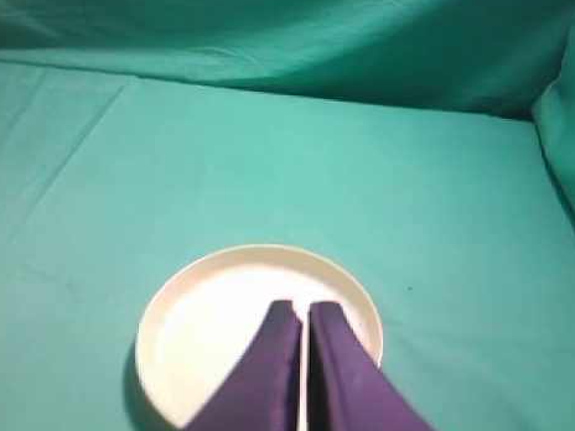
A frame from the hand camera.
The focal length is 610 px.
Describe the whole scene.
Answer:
A shallow, pale round dish with a cream rim sits on a smooth green surface. Green material also rises along the back and right side. Two dark gripper fingers come in from the bottom edge, in front of the dish.
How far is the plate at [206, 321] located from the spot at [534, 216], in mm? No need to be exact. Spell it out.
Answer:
Three hundred forty millimetres.
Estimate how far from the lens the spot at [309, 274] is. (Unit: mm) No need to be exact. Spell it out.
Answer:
Five hundred forty-seven millimetres.
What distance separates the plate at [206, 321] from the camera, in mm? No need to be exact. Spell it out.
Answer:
Five hundred ten millimetres.
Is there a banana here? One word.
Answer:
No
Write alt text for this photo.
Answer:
A gripper's two dark fingers reach over a pale round dish on a green surface.
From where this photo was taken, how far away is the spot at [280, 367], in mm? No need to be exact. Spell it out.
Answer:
Ninety-one millimetres.
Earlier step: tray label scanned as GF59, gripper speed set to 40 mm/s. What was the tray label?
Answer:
GF59
